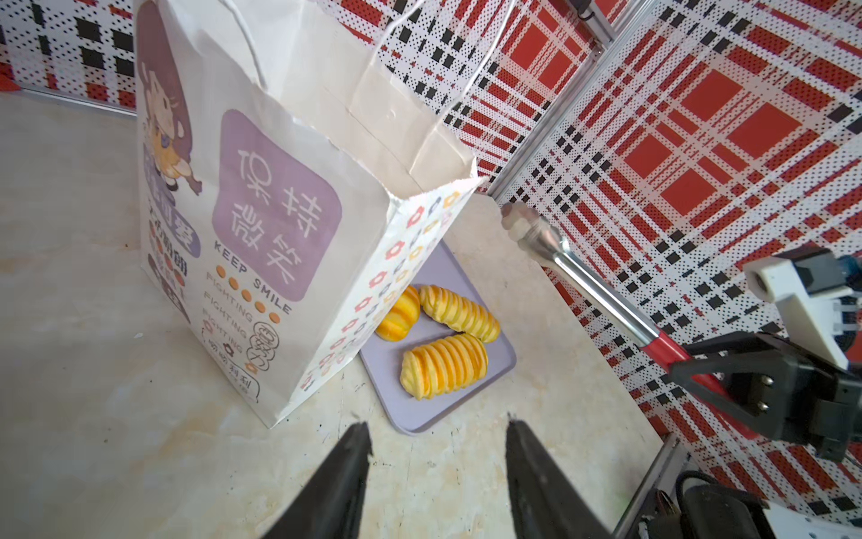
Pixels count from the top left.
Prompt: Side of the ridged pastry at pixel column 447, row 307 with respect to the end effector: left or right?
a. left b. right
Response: b.

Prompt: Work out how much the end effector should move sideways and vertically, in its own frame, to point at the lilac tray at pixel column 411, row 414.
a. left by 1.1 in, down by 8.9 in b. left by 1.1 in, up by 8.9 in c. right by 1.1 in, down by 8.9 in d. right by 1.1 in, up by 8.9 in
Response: a.

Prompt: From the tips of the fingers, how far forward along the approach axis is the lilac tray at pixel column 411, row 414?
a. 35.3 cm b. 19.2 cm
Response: b.

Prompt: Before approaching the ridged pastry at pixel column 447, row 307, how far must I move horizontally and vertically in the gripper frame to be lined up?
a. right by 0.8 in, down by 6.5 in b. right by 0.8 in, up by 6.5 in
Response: a.

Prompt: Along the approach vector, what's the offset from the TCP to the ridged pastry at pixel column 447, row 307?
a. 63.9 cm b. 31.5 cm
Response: b.

